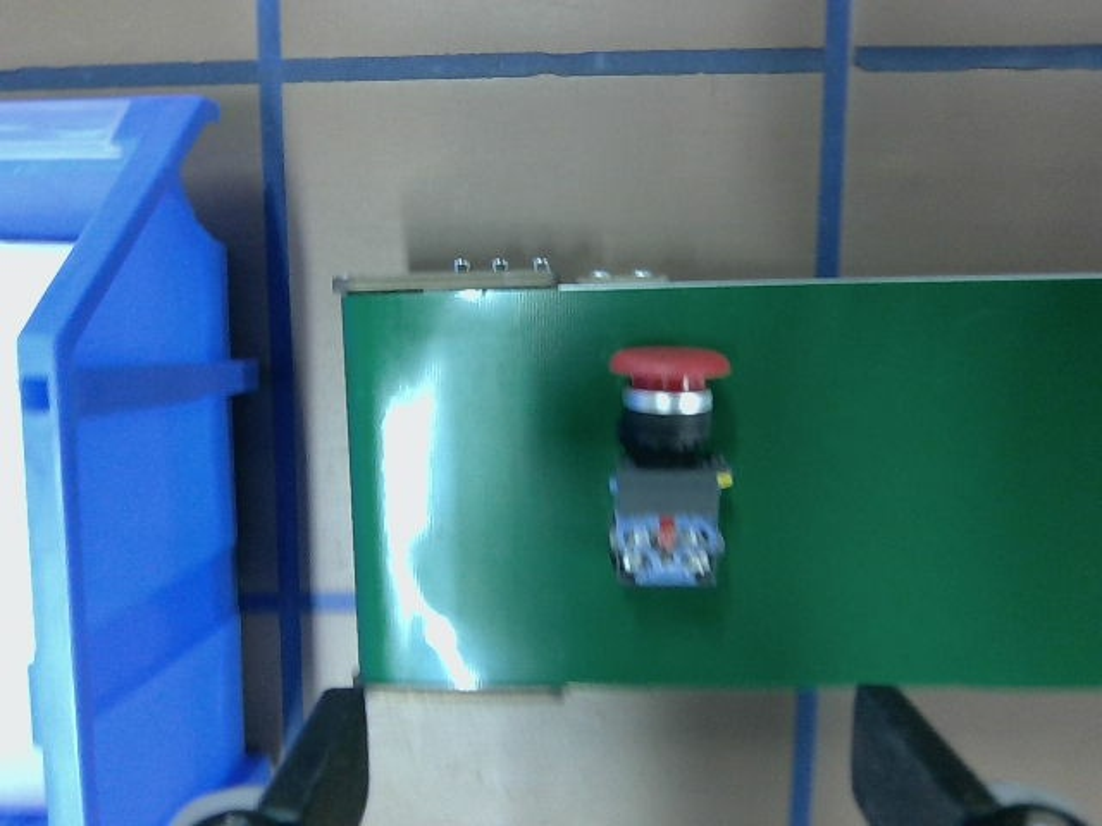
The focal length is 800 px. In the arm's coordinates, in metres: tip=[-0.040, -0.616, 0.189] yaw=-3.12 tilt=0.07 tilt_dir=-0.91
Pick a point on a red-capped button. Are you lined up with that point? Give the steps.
Red-capped button: pixel (656, 369)
Where the gripper would land: (609, 560)
Gap right in the picture ≈ 0.018 m
Gap up in the picture ≈ 0.067 m
Picture right, in the arm's axes = (cos(yaw), sin(yaw)) = (cos(-3.12), sin(-3.12)) = (-1.000, -0.022)
Picture up, in the arm's axes = (-sin(yaw), cos(yaw)) = (0.022, -1.000)
Move = gap right · picture right + gap up · picture up = 0.018 · (-1.000, -0.022) + 0.067 · (0.022, -1.000) = (-0.017, -0.067) m
Goal = tip + move = (-0.040, -0.616) + (-0.017, -0.067) = (-0.057, -0.683) m
Length of the move = √((-0.017)² + (-0.067)²) = 0.069 m
Lined up (within 0.02 m)? 0.069 ≥ 0.02, so no
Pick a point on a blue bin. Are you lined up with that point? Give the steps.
Blue bin: pixel (131, 377)
Where the gripper would land: (609, 560)
Gap right in the picture ≈ -0.156 m
Gap up in the picture ≈ 0.068 m
Picture right, in the arm's axes = (cos(yaw), sin(yaw)) = (cos(-3.12), sin(-3.12)) = (-1.000, -0.022)
Picture up, in the arm's axes = (-sin(yaw), cos(yaw)) = (0.022, -1.000)
Move = gap right · picture right + gap up · picture up = -0.156 · (-1.000, -0.022) + 0.068 · (0.022, -1.000) = (0.157, -0.065) m
Goal = tip + move = (-0.040, -0.616) + (0.157, -0.065) = (0.117, -0.681) m
Length of the move = √(0.157² + (-0.065)²) = 0.170 m
Lined up (within 0.02 m)? 0.170 ≥ 0.02, so no
